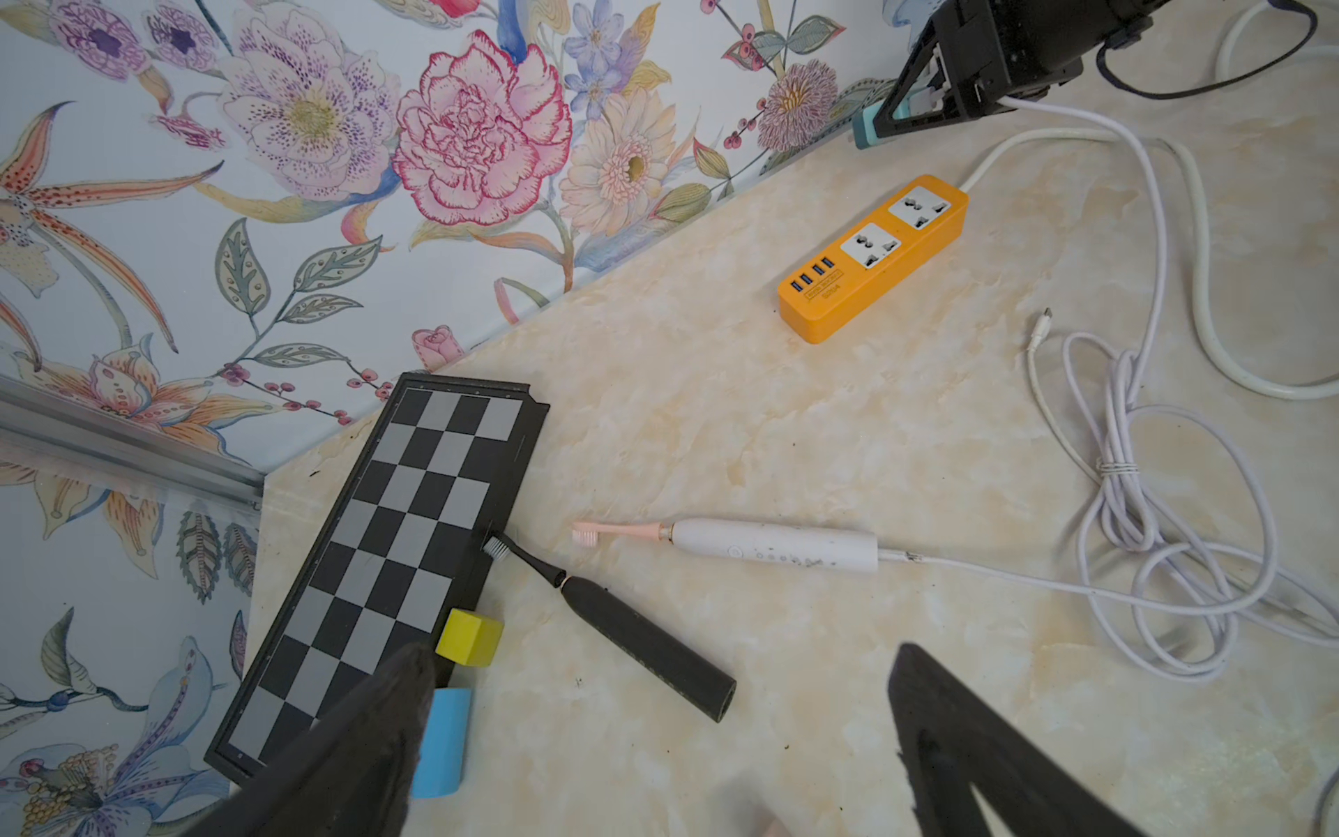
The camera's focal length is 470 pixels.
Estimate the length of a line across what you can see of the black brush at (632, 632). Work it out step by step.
Real span ≈ 21.7 cm
Endpoints: (493, 530), (729, 704)
Span in pixels = √((729 − 493)² + (704 − 530)²) = 293 px
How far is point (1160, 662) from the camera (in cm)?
24.3
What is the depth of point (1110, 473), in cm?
28.3
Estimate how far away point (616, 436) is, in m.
0.41
